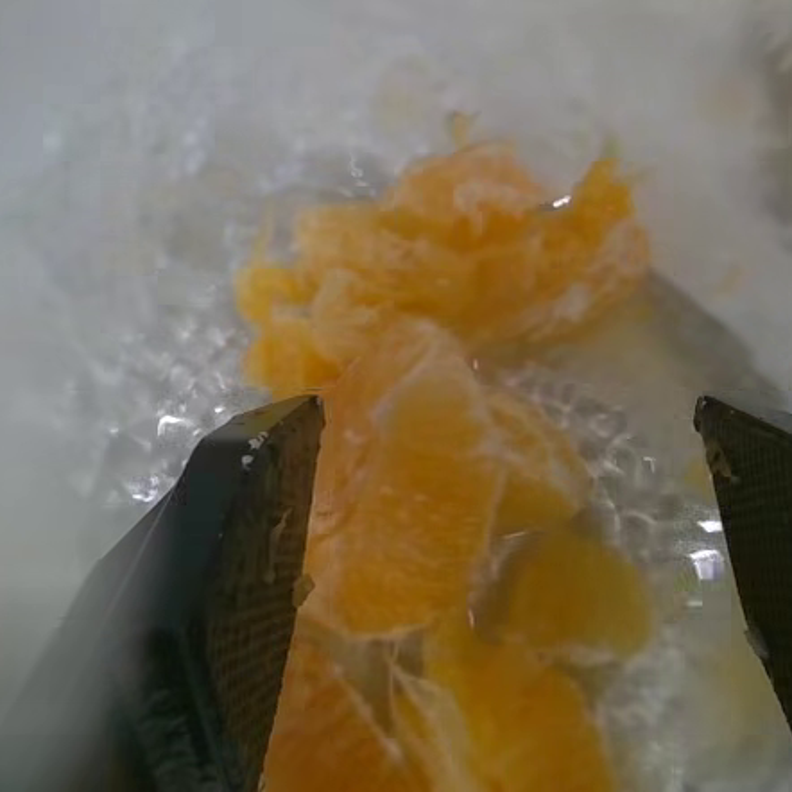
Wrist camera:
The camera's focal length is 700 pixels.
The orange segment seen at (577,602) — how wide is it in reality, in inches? 1.0 in
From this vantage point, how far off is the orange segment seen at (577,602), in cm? 10.6 cm
